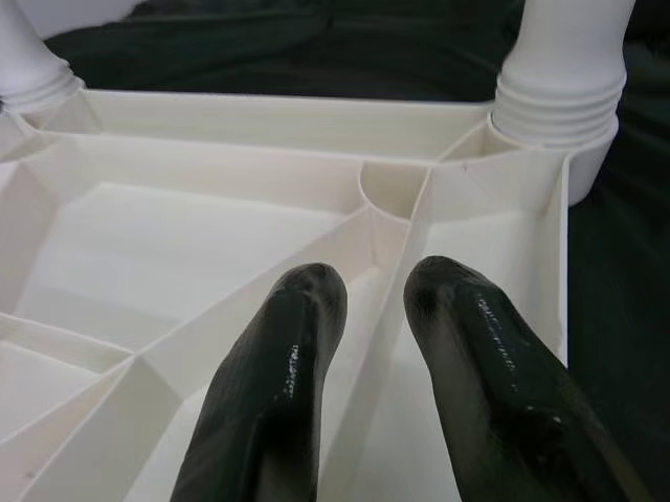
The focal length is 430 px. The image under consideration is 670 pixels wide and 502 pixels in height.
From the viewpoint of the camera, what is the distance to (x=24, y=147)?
0.24 meters

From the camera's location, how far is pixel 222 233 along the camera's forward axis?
206 mm

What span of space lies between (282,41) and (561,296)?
1.089 feet

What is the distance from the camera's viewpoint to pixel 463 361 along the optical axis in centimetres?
6.8

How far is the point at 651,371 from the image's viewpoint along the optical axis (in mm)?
142

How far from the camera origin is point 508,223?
18.8 cm

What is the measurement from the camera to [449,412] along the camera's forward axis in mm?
75

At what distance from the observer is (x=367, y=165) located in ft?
0.62

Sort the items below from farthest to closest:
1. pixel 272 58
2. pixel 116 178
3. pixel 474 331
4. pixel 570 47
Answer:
pixel 272 58
pixel 116 178
pixel 570 47
pixel 474 331

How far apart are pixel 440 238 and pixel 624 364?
0.08 metres

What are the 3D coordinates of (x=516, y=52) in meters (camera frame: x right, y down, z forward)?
(0.071, -0.078, 0.171)

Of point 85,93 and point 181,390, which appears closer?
point 181,390

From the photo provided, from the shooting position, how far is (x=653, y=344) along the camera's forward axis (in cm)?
14.9

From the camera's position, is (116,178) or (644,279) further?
(116,178)

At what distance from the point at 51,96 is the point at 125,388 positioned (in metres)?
0.23

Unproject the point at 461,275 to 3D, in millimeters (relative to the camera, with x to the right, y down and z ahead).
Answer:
(23, 5, 82)

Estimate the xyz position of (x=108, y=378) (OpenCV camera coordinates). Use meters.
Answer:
(-0.070, 0.040, 0.129)

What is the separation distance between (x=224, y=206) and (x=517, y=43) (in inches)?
6.00

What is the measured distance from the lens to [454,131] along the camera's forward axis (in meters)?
0.21

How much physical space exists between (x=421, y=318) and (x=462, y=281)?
16mm

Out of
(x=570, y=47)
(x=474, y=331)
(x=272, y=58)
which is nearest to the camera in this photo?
(x=474, y=331)

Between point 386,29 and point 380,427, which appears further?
point 386,29

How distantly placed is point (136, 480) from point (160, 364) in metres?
0.04
